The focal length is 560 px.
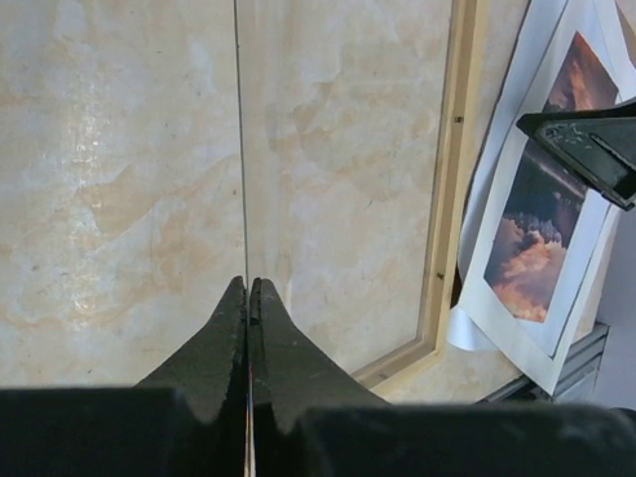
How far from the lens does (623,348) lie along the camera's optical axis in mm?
924

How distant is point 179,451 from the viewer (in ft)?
0.117

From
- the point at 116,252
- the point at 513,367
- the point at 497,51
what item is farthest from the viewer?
the point at 513,367

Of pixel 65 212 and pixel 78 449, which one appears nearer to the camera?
pixel 78 449

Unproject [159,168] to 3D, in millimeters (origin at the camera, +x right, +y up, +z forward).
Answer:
(-75, 33, 257)

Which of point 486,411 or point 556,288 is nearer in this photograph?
point 486,411

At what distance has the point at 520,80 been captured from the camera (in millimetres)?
502

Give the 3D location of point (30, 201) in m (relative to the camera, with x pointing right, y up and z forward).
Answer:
(-0.117, 0.015, 0.215)

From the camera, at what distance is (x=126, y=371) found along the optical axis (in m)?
0.272

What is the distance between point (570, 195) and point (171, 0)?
544 millimetres

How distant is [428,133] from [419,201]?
2.00 inches

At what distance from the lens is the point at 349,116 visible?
1.147 feet

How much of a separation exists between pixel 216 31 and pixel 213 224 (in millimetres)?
97

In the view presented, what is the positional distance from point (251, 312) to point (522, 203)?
49.9 centimetres

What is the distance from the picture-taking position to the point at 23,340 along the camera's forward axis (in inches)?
8.95

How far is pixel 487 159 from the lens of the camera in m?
0.492

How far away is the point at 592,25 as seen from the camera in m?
0.587

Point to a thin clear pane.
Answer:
[238, 105]
